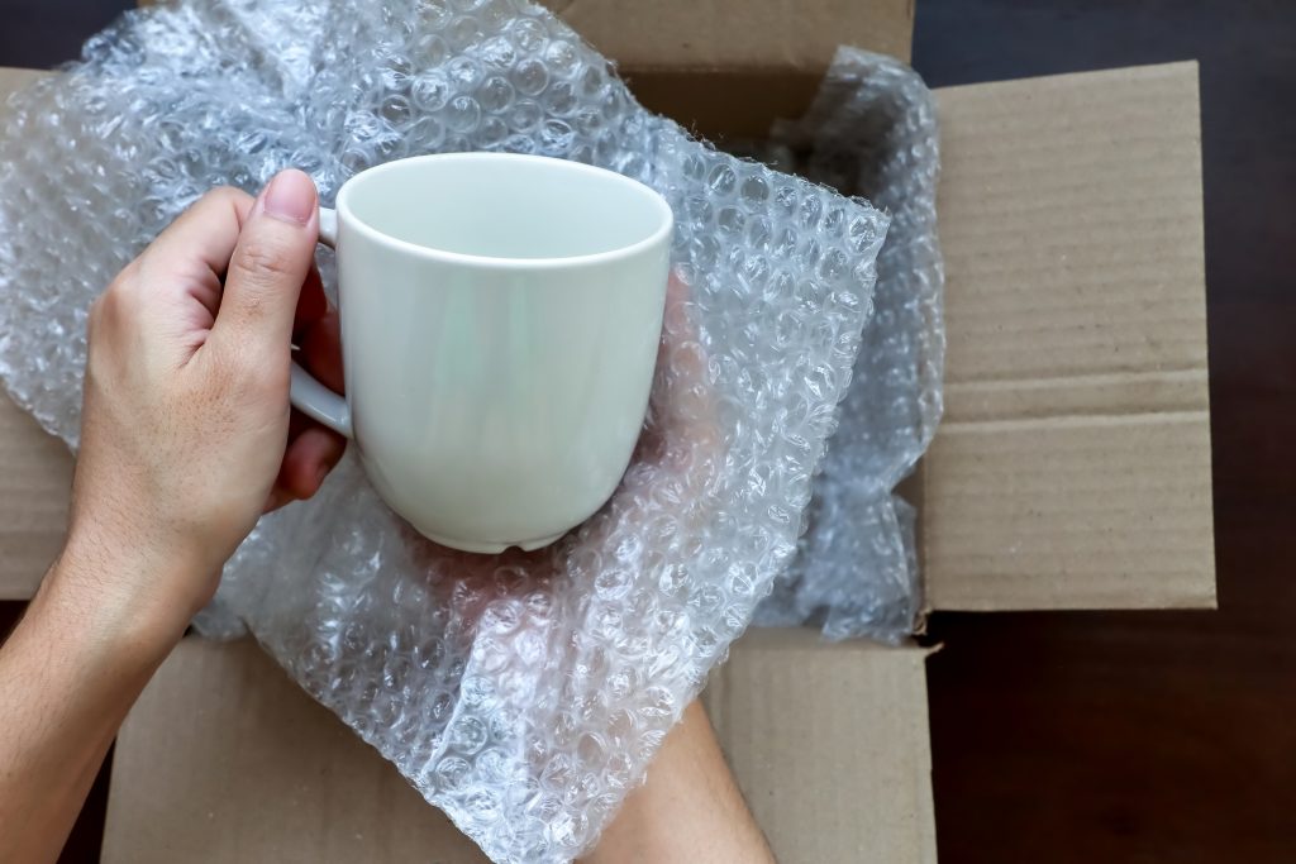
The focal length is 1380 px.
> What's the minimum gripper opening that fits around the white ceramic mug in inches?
3.5 inches.
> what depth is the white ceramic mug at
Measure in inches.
12.5 inches.
